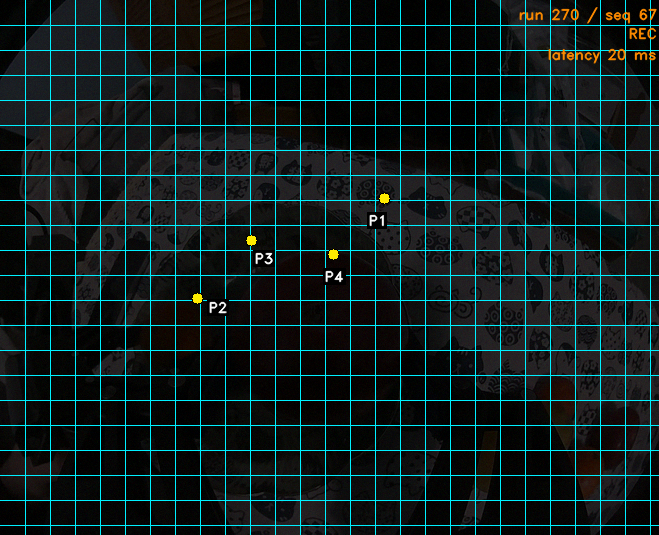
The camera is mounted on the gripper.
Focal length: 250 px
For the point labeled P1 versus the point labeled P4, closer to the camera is the point labeled P4.
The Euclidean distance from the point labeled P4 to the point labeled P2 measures 9in.
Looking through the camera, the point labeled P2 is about 10in away.
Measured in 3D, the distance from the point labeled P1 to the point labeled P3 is 6in.
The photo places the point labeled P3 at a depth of 11in.
